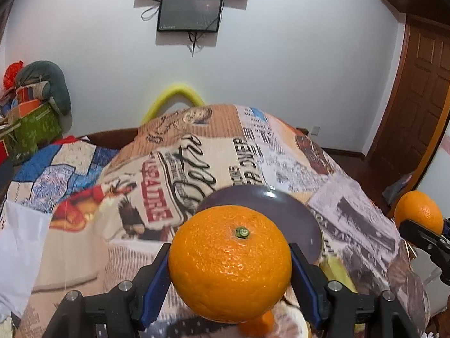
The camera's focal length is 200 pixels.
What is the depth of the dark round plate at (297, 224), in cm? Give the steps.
Actual span ≈ 18.8 cm
Edges: (216, 191), (323, 239)
Apparent span = √((323 − 216)² + (239 − 191)²) = 117 px
Distance from the camera = focal length × actual span / apparent span = 200 × 18.8 / 117 = 32.1 cm
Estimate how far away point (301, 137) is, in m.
0.650
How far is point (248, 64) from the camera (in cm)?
119.9
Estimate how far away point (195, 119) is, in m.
0.565
